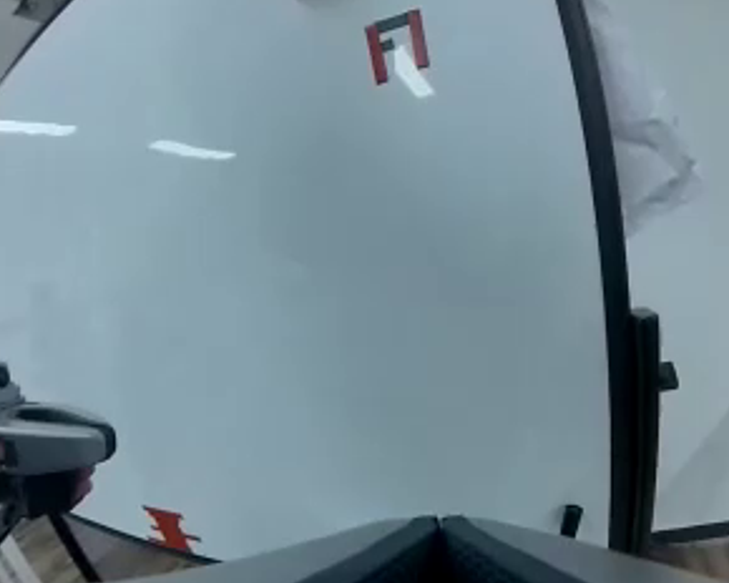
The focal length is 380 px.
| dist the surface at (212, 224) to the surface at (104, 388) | 0.339 m |
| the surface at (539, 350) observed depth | 0.287 m |
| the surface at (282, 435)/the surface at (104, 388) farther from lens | The surface at (104, 388) |
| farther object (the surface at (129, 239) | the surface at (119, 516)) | The surface at (119, 516) |
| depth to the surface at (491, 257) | 0.292 m |
